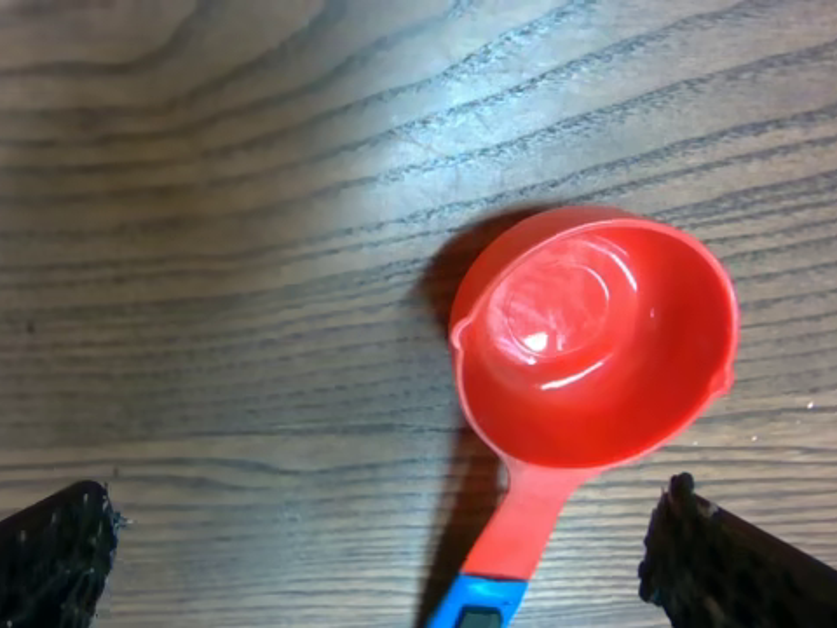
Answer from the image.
How far is the scoop at pixel (595, 307) beyond where the jaws currently end, along the gripper axis?
A. 3 centimetres
B. 7 centimetres
B. 7 centimetres
For the fingers to point straight at the scoop at pixel (595, 307), how much horizontal and vertical travel is needed?
A. left: 6 centimetres and up: 1 centimetre
B. right: 6 centimetres and up: 1 centimetre
B. right: 6 centimetres and up: 1 centimetre
